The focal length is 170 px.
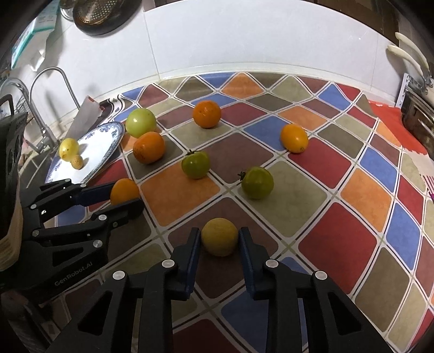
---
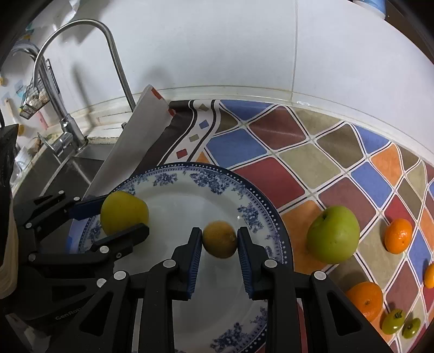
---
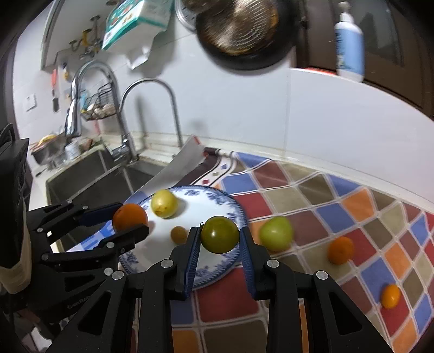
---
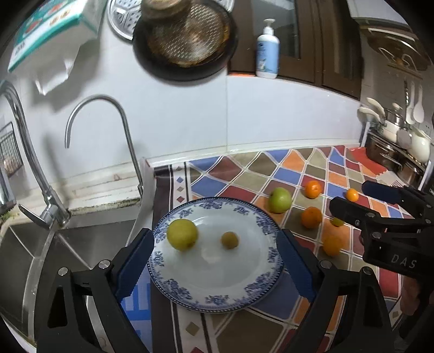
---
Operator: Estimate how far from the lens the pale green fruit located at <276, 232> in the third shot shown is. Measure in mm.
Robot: About 202mm
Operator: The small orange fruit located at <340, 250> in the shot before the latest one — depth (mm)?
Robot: About 172mm
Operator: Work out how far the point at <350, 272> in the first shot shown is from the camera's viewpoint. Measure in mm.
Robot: About 95mm
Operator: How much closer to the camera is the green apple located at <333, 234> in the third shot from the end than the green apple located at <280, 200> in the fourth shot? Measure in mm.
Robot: 191mm
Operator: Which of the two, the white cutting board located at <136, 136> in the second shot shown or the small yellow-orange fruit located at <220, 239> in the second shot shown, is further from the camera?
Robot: The white cutting board
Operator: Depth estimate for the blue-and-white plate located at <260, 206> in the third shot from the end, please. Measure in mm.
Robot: About 150mm
